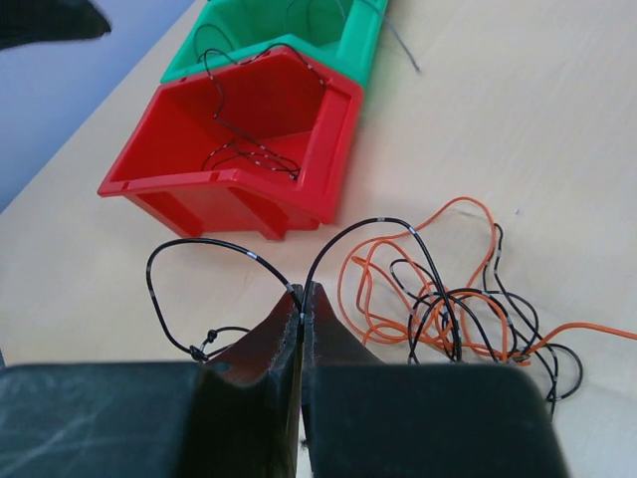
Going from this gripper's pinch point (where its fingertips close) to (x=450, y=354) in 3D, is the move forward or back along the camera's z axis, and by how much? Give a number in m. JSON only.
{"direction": "forward", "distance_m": 0.051}

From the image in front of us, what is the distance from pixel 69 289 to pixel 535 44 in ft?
1.536

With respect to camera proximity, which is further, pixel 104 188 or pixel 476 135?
pixel 104 188

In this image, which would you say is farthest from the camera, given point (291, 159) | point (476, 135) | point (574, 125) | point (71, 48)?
point (71, 48)

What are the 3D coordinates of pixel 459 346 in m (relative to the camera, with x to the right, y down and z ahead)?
(0.070, 0.052, 0.196)

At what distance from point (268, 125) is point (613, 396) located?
303 millimetres

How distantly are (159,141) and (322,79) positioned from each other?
152mm

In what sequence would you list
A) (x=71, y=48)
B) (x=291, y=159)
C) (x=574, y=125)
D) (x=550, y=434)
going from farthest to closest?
1. (x=71, y=48)
2. (x=291, y=159)
3. (x=574, y=125)
4. (x=550, y=434)

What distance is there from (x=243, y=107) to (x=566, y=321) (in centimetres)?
28.4

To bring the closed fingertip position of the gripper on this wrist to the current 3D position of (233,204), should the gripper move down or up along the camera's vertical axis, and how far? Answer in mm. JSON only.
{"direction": "up", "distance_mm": 44}

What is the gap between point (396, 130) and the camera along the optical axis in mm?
301

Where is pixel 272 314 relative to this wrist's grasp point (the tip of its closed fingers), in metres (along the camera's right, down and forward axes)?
(-0.008, 0.001, -0.039)

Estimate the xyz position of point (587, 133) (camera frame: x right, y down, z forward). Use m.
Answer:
(0.157, -0.064, 0.229)

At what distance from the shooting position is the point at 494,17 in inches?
12.45

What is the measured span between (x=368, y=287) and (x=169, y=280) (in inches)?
7.14

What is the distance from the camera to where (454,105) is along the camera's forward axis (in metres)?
0.287

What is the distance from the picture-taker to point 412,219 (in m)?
0.255

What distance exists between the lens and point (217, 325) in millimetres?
284

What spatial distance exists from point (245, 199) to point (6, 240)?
463 millimetres

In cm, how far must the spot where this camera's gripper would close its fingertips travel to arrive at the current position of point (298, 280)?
12.3

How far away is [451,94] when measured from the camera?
0.295 meters

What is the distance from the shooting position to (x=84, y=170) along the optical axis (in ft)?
1.719

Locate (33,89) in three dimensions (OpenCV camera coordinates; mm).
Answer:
(-442, -235, 598)

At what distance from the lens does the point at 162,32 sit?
0.684 metres

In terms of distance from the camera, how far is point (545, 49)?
10.82 inches

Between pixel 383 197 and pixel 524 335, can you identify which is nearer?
pixel 524 335

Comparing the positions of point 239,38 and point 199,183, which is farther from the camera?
point 239,38
